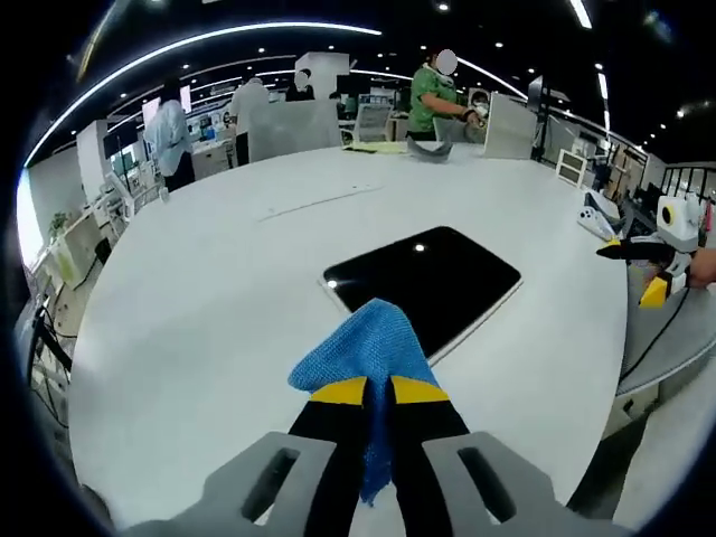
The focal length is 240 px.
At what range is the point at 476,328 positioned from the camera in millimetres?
227

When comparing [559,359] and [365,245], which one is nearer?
[559,359]

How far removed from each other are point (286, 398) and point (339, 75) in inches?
177.82

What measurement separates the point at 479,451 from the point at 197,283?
0.355 meters

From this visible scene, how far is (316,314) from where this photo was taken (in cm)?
23.8

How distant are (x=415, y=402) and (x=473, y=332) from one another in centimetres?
16.2

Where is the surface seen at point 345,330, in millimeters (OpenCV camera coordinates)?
(-16, 32, 133)

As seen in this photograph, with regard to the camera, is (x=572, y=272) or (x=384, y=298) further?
(x=572, y=272)

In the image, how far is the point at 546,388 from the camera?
0.164 meters

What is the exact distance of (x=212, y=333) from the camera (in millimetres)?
208

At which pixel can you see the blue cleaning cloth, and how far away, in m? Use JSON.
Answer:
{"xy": [360, 350], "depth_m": 0.123}

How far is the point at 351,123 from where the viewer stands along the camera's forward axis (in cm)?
252.5

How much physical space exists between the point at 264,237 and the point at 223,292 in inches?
5.03

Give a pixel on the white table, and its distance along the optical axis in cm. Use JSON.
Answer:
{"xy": [190, 335], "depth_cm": 20.3}

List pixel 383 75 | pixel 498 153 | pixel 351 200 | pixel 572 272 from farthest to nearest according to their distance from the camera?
pixel 383 75 → pixel 498 153 → pixel 351 200 → pixel 572 272

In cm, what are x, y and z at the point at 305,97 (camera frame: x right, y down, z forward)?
(-116.0, -307.1, 314.8)

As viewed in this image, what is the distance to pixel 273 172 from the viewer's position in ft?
2.166

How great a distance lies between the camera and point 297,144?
953 millimetres

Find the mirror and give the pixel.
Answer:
[430,279]

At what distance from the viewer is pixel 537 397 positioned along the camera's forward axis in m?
0.159
